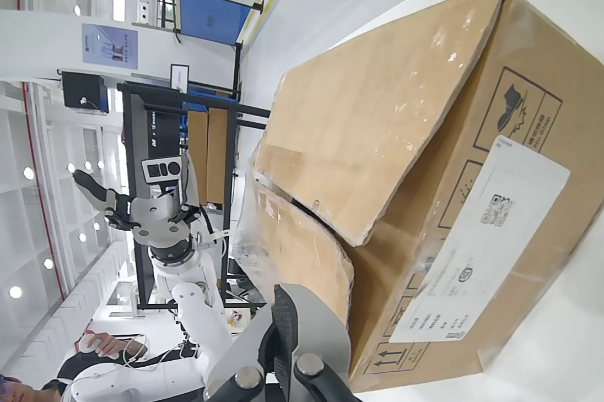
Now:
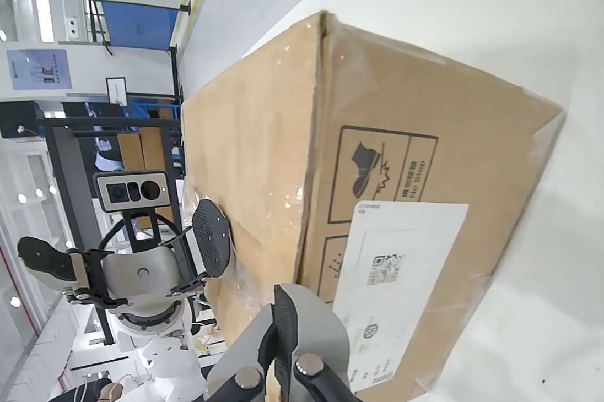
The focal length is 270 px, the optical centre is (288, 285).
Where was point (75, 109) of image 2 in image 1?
[136, 90]
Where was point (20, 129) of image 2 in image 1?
[83, 100]
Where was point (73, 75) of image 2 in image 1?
[140, 56]
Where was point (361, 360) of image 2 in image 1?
[447, 305]
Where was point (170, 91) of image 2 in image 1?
[229, 85]
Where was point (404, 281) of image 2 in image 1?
[507, 230]
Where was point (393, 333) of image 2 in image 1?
[481, 286]
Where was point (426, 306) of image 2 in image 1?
[514, 266]
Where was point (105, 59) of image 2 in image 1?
[173, 46]
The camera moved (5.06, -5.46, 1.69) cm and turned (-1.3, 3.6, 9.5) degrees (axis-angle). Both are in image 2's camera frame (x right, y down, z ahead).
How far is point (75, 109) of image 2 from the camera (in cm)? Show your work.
Same point in image 1: (136, 90)
Lens distortion: too large to triangulate
Depth by eye ≈ 285.0 cm
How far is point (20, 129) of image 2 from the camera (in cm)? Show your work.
Same point in image 1: (83, 100)
Lens distortion: too large to triangulate
Depth by eye ≈ 279.0 cm
